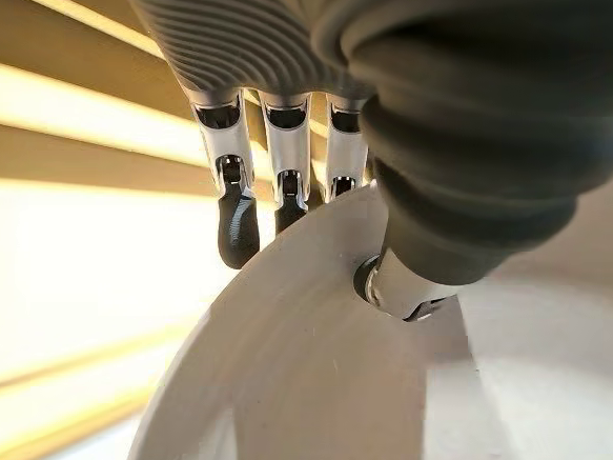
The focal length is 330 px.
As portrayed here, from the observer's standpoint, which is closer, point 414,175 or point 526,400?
point 414,175

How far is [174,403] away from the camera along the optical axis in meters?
0.07

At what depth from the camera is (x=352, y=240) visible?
3.91 inches

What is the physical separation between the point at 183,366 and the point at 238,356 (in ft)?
0.05

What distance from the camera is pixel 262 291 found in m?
0.09

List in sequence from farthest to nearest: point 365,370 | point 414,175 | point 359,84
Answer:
point 365,370
point 359,84
point 414,175

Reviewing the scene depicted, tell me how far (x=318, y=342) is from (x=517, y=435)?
0.218 feet

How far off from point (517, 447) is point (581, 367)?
0.04 meters

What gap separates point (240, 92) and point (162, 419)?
0.274 ft

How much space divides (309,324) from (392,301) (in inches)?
1.11

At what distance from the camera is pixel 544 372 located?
0.351 ft

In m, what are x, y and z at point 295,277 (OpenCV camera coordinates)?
(-0.003, 0.014, 0.094)

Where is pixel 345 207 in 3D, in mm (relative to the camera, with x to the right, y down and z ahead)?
(11, -6, 95)

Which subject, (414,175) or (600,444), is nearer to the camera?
(414,175)

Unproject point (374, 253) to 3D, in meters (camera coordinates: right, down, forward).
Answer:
(0.021, 0.007, 0.103)

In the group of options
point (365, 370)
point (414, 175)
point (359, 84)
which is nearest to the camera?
point (414, 175)

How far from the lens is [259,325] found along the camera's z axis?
0.09 m

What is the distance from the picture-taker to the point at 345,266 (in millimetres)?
102

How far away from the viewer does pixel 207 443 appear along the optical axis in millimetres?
73

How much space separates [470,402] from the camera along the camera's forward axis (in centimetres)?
10.3

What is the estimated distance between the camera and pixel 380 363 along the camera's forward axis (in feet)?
0.35

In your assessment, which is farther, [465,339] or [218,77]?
[465,339]
